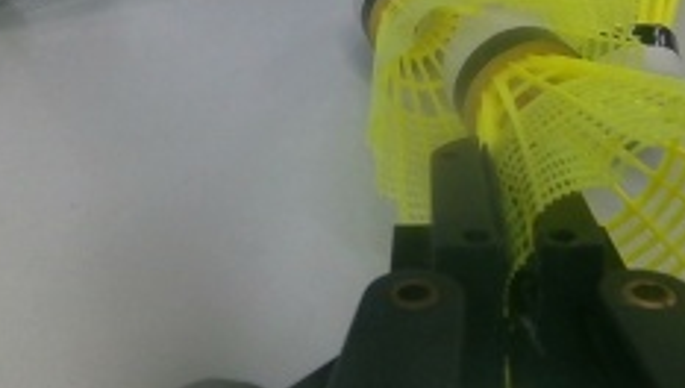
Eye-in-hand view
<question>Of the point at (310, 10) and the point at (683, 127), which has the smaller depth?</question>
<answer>point at (683, 127)</answer>
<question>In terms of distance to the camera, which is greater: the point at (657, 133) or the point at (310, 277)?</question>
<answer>point at (310, 277)</answer>
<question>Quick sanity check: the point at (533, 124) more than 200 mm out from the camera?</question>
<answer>no</answer>
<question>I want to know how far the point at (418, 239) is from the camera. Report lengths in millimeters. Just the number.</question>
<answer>88</answer>
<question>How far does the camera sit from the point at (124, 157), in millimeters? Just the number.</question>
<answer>175</answer>
